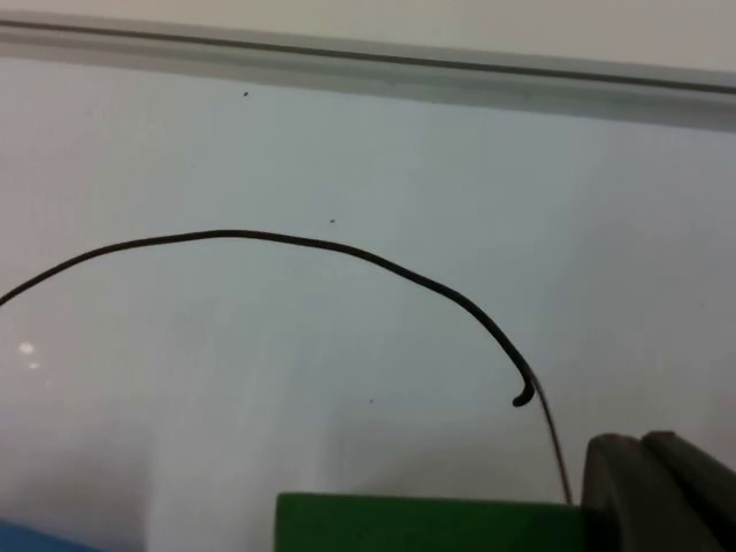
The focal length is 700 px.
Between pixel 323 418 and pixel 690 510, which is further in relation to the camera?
pixel 323 418

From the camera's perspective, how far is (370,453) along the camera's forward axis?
174mm

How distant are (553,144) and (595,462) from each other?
10.5 centimetres

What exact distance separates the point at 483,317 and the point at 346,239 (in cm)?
4.3

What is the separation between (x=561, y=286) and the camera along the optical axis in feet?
0.590

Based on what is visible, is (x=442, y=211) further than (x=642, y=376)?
Yes

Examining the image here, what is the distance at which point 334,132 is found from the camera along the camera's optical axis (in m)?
0.204

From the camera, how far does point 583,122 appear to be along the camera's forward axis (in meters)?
0.193

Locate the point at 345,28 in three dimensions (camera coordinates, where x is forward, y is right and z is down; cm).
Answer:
(21.7, -0.6, -8.3)

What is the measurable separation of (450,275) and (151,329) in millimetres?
83

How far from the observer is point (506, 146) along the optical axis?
0.195m

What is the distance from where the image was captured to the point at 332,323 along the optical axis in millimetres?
186

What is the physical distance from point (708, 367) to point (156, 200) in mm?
154

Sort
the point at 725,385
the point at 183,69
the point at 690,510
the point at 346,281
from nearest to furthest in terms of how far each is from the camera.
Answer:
the point at 690,510, the point at 725,385, the point at 346,281, the point at 183,69

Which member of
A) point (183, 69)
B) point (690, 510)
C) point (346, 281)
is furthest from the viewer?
point (183, 69)

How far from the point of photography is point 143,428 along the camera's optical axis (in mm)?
184

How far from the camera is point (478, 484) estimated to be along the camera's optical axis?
0.551 ft

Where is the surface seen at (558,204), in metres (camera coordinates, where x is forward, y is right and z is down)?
(0.187, 0.051, -0.024)

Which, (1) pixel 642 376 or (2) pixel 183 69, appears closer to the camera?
(1) pixel 642 376

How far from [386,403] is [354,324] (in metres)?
0.023

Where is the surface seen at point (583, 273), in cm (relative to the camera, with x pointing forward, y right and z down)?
(18.0, 5.6, -0.6)

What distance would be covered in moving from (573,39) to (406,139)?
0.057m

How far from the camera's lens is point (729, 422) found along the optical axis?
0.164m
